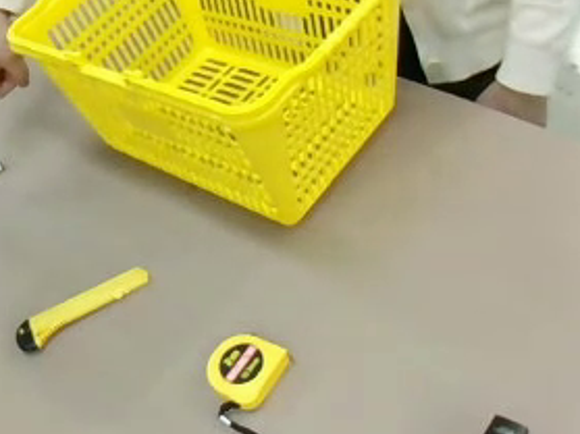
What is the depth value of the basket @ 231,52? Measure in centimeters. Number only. 91.1
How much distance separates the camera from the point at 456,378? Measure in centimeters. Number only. 59.3
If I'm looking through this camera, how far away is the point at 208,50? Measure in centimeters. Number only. 92.0
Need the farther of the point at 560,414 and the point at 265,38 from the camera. point at 265,38
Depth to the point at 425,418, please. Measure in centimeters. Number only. 57.7
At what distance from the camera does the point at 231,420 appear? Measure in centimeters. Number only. 61.1
